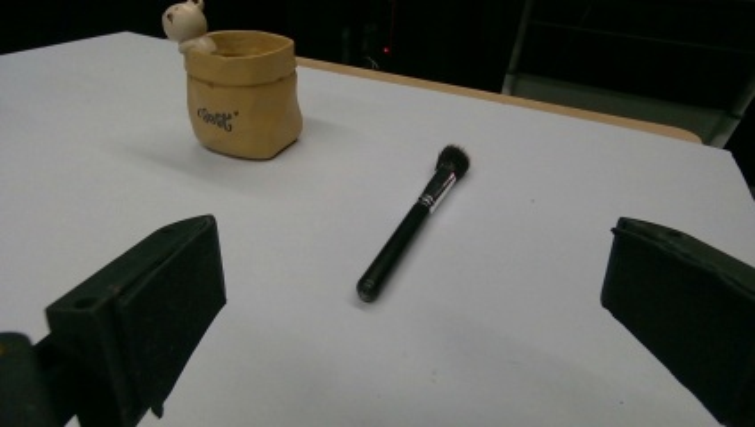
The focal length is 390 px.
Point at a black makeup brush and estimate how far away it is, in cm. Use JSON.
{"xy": [410, 221], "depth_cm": 21.7}
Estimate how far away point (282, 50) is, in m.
0.260
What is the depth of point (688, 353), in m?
0.071
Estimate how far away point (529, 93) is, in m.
1.583
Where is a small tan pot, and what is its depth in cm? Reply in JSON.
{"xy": [243, 91], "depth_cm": 25.9}
